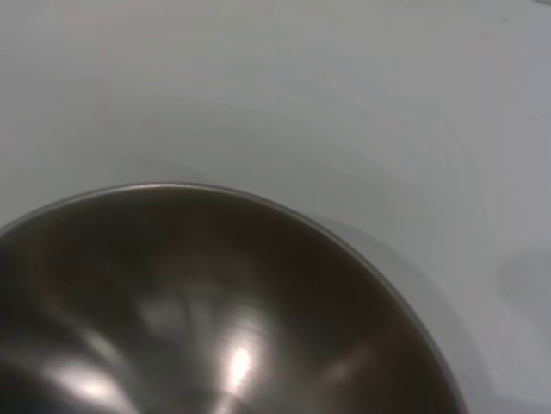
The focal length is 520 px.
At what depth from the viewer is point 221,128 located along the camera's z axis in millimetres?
303

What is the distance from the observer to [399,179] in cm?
28.3

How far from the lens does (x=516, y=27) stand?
0.314m

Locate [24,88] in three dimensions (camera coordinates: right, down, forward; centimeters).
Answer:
(-15.7, -7.3, 32.3)

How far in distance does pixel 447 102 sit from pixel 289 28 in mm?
107

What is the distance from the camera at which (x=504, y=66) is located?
1.000 ft

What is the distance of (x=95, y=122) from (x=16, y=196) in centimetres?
6.1

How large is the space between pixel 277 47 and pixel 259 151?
7.3 centimetres

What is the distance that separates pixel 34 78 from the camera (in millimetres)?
325

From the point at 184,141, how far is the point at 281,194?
0.215 ft

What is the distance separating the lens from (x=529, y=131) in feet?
0.946

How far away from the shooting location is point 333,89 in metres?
0.308

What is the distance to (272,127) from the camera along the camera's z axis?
0.301 metres

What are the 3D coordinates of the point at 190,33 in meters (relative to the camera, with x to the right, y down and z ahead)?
(-0.057, -0.110, 0.330)

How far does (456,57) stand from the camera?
31.0 cm

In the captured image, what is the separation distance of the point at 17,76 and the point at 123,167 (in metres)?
0.100

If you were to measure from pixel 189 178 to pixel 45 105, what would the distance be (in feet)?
0.341

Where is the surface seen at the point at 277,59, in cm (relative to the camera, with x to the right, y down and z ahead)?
(-0.2, -9.0, 31.9)
